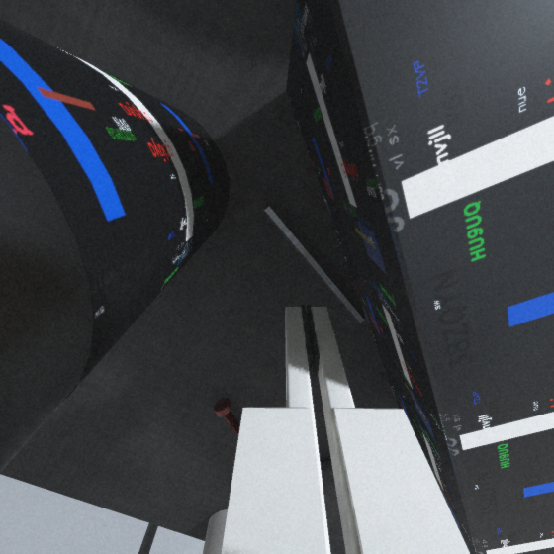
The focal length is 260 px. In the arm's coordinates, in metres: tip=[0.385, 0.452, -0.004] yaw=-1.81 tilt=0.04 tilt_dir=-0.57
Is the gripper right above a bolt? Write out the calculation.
Bolt: pixel (225, 411)
Going straight down, the gripper lands at: (300, 283)
Gap right in the picture ≈ -0.046 m
Gap up in the picture ≈ -0.085 m
Picture right, in the arm's axes = (cos(yaw), sin(yaw)) = (cos(-1.81), sin(-1.81)) = (-0.237, -0.972)
Picture up, in the arm's axes = (-sin(yaw), cos(yaw)) = (0.972, -0.237)
Move = gap right · picture right + gap up · picture up = -0.046 · (-0.237, -0.972) + (-0.085) · (0.972, -0.237) = (-0.072, 0.065) m
Goal = tip + move = (0.385, 0.452) + (-0.072, 0.065) = (0.313, 0.517) m
Distance to move = √((-0.072)² + 0.065²) = 0.097 m
Lined up (within 0.02 m)? 0.097 ≥ 0.02, so no
